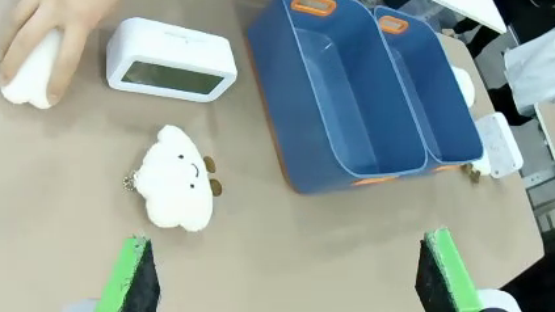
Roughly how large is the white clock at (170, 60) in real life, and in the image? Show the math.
Real size ≈ 14.3 cm
Endpoints: (106, 50), (237, 71)
Apparent size = √((237 - 106)² + (71 - 50)²) = 133 px
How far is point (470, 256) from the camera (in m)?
0.794
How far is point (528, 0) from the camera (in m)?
2.723
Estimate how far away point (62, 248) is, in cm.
38.3
